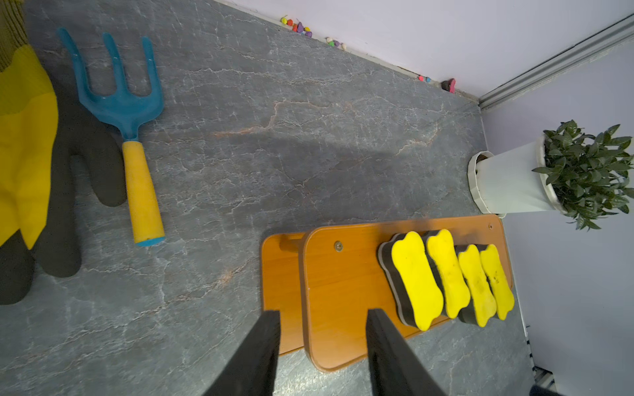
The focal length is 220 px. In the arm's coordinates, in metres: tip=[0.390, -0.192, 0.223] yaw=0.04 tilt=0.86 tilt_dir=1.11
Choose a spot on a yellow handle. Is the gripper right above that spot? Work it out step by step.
Yellow handle: at (148, 231)
Going straight down, the gripper lands at: (237, 281)
Gap right in the picture ≈ -0.091 m
Gap up in the picture ≈ 0.050 m
Picture right, in the arm's axes = (cos(yaw), sin(yaw)) = (cos(0.04), sin(0.04)) = (0.999, 0.040)
Picture up, in the arm's axes = (-sin(yaw), cos(yaw)) = (-0.040, 0.999)
Move = gap right * picture right + gap up * picture up = -0.091 * (0.999, 0.040) + 0.050 * (-0.040, 0.999) = (-0.093, 0.046) m
Goal = tip + move = (0.390, -0.192) + (-0.093, 0.046) = (0.297, -0.146) m
Distance to move = sqrt((-0.093)^2 + 0.046^2) = 0.104 m
Lined up (within 0.02 m)? 0.104 >= 0.02, so no
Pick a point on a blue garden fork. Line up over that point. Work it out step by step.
Blue garden fork: at (124, 110)
Going straight down, the gripper lands at: (237, 281)
Gap right in the picture ≈ -0.132 m
Gap up in the picture ≈ 0.168 m
Picture right, in the arm's axes = (cos(yaw), sin(yaw)) = (cos(0.04), sin(0.04)) = (0.999, 0.040)
Picture up, in the arm's axes = (-sin(yaw), cos(yaw)) = (-0.040, 0.999)
Move = gap right * picture right + gap up * picture up = -0.132 * (0.999, 0.040) + 0.168 * (-0.040, 0.999) = (-0.139, 0.163) m
Goal = tip + move = (0.390, -0.192) + (-0.139, 0.163) = (0.251, -0.029) m
Distance to move = sqrt((-0.139)^2 + 0.163^2) = 0.214 m
Lined up before the move (within 0.02 m)? 0.214 >= 0.02, so no
